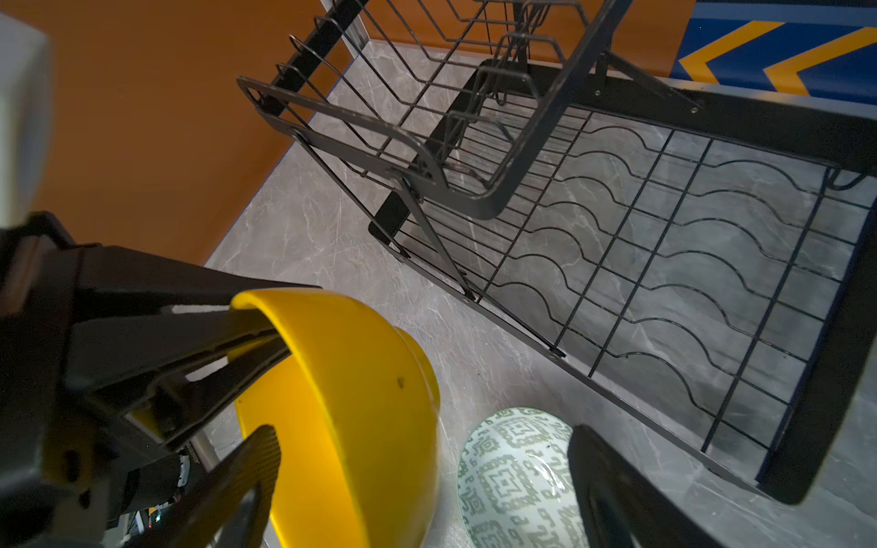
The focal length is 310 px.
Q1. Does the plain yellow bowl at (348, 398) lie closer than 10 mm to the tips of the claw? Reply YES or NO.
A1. NO.

